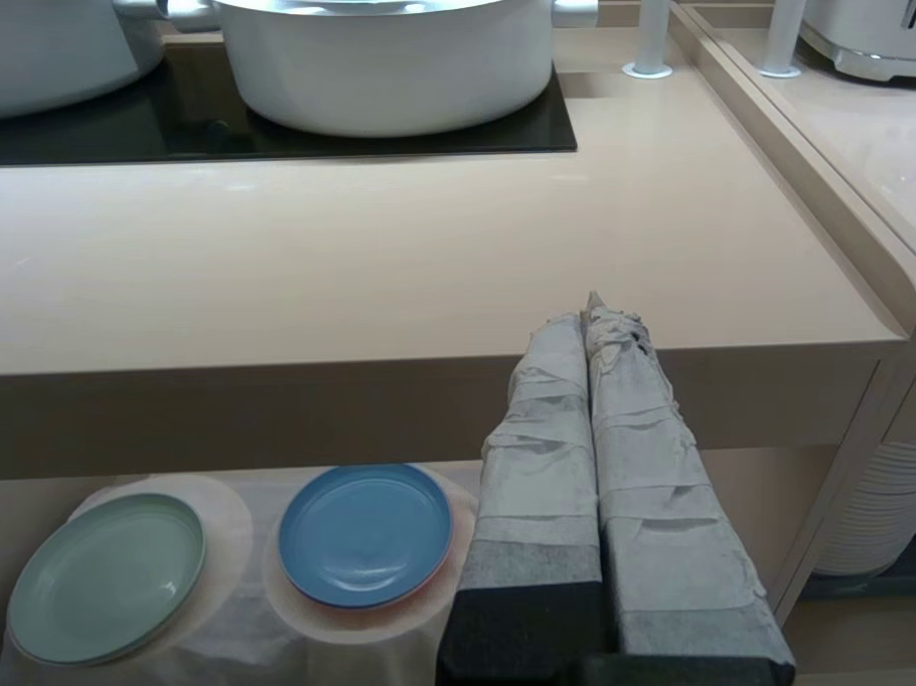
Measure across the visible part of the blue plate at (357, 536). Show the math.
Actual size ~ 19.1 cm
Edges: (278, 540), (451, 532)
Size in pixels = sqrt((451 - 278)**2 + (540 - 532)**2) = 173 px
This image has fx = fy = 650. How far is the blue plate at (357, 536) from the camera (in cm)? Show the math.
Distance = focal length * actual size / size in pixels = 650 * 19.1 / 173 = 71.8 cm
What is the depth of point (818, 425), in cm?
42.3
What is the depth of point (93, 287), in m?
0.41
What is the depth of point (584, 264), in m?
0.42
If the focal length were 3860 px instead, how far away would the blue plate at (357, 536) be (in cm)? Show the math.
Distance = focal length * actual size / size in pixels = 3860 * 19.1 / 173 = 426.2 cm
